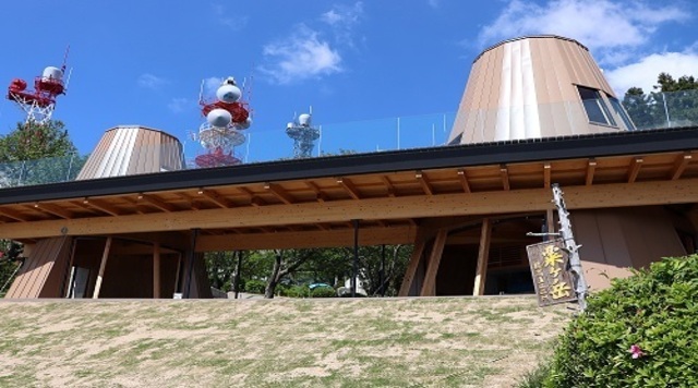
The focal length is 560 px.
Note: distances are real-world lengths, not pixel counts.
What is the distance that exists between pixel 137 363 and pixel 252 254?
1265 inches

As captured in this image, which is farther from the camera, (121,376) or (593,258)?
(593,258)

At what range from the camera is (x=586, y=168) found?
43.2 ft

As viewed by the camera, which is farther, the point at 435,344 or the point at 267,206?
the point at 267,206

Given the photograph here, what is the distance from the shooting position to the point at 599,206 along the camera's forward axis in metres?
13.3

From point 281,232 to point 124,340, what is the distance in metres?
10.5

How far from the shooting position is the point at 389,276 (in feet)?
116

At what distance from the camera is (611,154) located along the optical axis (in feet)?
40.4

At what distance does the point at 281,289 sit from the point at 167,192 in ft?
91.0

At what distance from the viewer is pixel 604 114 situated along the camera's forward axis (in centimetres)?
1527

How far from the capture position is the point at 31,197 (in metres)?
17.4

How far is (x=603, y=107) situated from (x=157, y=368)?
1311 cm

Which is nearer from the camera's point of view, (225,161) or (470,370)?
(470,370)

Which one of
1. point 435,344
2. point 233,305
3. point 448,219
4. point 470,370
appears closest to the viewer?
point 470,370

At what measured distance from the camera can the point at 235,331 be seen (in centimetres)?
1045

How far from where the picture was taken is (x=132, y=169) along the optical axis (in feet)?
67.2

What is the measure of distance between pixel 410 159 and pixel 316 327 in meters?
5.21

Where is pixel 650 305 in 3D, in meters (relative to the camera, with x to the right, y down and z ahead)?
(2.18, 0.81, 4.06)

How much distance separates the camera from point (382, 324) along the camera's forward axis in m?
9.95

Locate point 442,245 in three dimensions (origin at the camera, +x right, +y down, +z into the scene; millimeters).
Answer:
(2629, 1461, 15820)

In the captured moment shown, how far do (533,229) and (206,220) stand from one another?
32.4 ft

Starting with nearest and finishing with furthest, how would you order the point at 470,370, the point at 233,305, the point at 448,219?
the point at 470,370 → the point at 233,305 → the point at 448,219

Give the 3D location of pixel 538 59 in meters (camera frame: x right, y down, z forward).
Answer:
(5.75, -4.09, 17.05)
